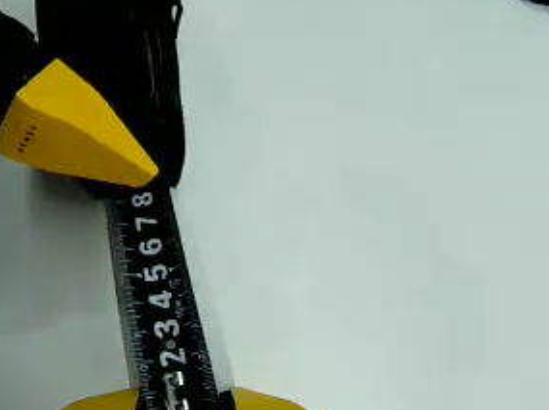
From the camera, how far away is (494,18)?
0.271 metres

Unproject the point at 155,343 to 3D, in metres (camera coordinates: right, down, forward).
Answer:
(-0.033, 0.040, 0.109)

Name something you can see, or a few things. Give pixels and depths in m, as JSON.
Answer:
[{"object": "case", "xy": [126, 27], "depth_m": 0.115}]

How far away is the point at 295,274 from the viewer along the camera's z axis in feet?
0.506

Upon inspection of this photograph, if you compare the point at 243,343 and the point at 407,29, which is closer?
the point at 243,343

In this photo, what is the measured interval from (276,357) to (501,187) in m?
0.143

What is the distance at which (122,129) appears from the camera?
0.371 feet

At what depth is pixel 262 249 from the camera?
157mm

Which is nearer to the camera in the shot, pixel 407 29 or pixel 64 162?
pixel 64 162

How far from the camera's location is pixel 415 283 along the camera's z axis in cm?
16.0

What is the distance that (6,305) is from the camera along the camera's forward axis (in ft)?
0.424

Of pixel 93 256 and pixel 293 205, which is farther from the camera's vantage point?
pixel 293 205

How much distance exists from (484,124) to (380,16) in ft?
0.312

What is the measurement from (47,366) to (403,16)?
27.8 centimetres

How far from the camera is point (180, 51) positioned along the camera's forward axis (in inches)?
7.91

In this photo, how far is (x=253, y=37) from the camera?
21.2cm

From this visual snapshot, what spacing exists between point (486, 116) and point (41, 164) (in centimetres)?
22.5

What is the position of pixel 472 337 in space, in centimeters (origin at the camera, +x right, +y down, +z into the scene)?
(8.7, 5.5, 15.3)
